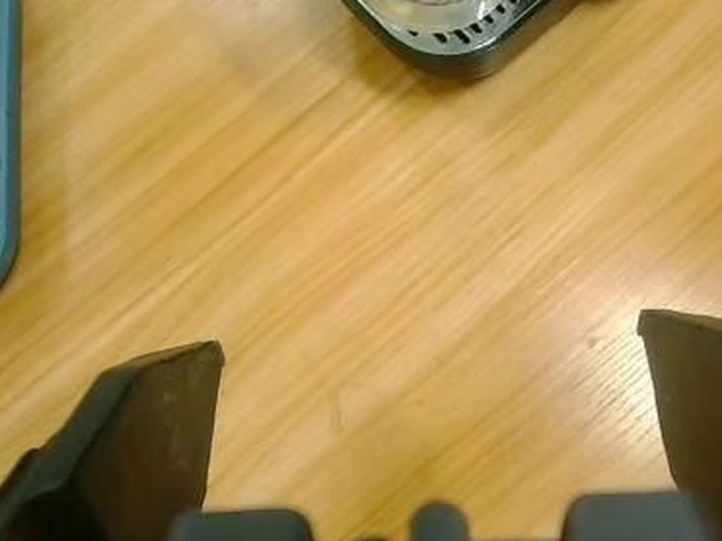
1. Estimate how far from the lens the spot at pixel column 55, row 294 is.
24.4 centimeters
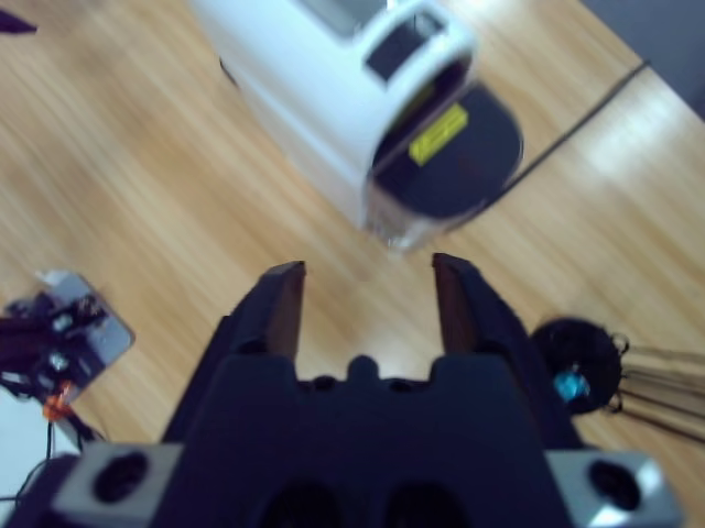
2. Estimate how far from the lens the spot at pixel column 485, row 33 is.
40.5 centimeters
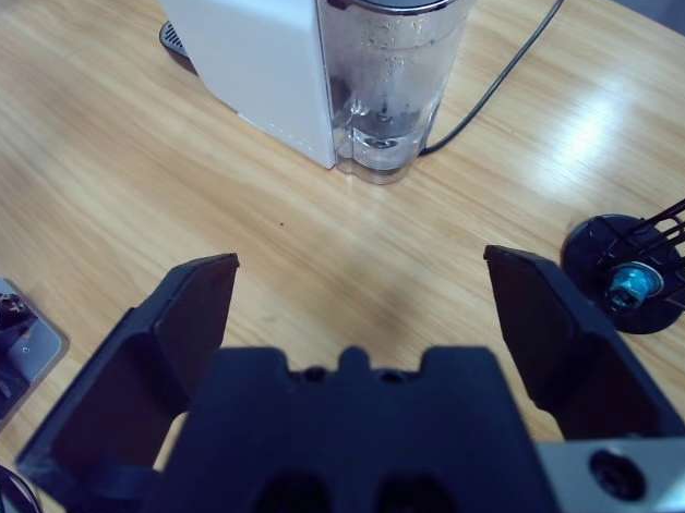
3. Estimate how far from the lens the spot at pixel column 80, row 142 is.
36.2 centimeters
